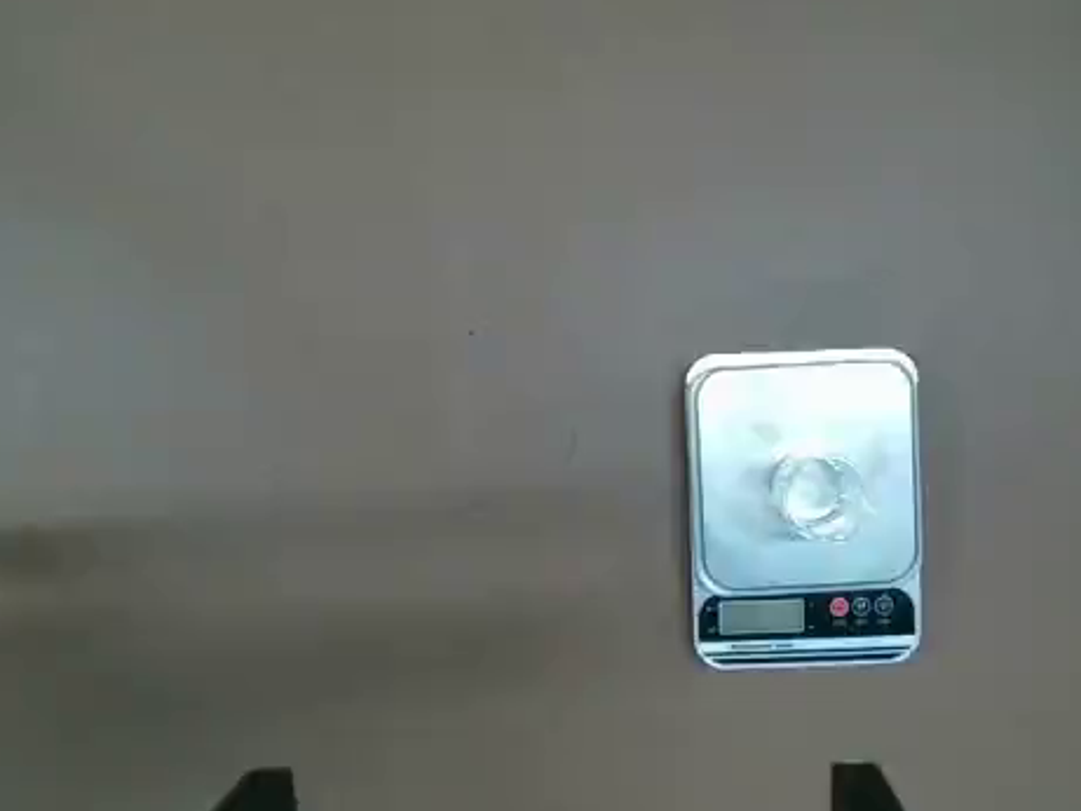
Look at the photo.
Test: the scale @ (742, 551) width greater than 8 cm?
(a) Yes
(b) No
a
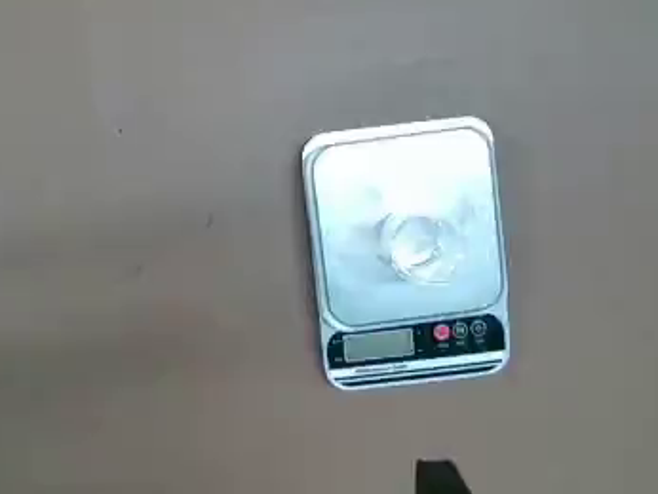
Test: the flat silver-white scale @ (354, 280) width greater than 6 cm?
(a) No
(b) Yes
b
